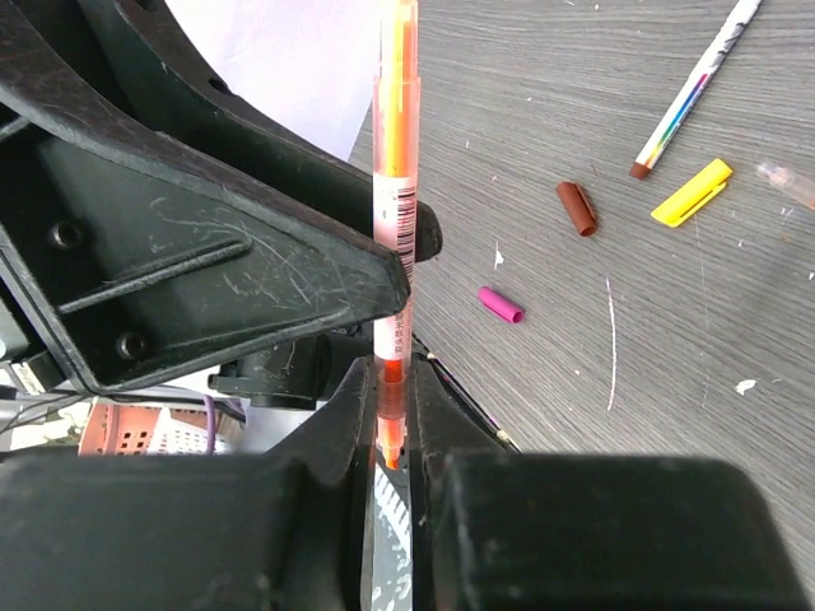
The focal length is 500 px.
Centering the tool tip on the yellow cap seen at (703,187) calls for a sideways translation of 0.161 metres to the right.
The orange pen lies roughly 0.081 metres from the fingertips.
To be in line with the magenta cap seen at (497,302), the fingertips should slide 0.072 metres to the right.
For alignment with the brown cap seen at (569,191), the direction of travel is right.
Projected onto the approach axis, the distance from the fingertips to the brown cap seen at (569,191) comes to 0.189 metres.
